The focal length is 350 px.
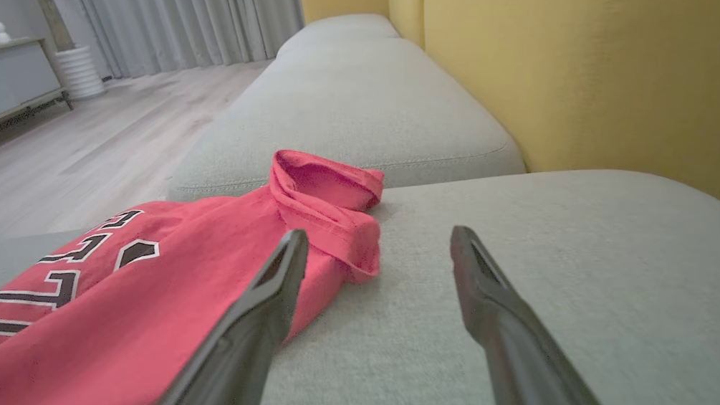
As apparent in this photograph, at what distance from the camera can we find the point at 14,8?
8.204 ft

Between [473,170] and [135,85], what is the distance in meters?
3.40

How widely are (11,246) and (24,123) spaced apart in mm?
2834

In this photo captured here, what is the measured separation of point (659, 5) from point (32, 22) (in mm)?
3741

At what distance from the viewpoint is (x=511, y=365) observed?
6.7cm

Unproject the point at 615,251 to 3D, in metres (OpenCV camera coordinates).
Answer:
(0.185, 0.035, 0.246)

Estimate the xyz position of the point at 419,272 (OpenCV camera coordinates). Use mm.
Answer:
(41, 49, 244)

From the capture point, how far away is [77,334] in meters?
0.20

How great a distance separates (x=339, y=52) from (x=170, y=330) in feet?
3.40

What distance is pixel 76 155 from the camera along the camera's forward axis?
171.6 cm

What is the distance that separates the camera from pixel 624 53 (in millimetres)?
392

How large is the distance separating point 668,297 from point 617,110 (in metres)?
0.31

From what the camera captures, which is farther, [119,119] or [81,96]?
[81,96]

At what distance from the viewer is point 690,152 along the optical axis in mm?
444

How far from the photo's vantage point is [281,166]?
292mm

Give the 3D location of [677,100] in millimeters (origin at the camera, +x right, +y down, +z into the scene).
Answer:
(388, -125, 409)

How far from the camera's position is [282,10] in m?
3.21

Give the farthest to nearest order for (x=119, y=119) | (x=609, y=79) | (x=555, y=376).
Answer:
(x=119, y=119), (x=609, y=79), (x=555, y=376)

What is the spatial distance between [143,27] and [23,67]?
1.32m

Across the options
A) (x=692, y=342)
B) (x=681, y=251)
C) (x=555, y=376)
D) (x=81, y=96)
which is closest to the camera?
(x=555, y=376)

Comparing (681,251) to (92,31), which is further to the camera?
(92,31)

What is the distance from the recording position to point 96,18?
3180 mm

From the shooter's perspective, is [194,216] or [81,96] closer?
[194,216]
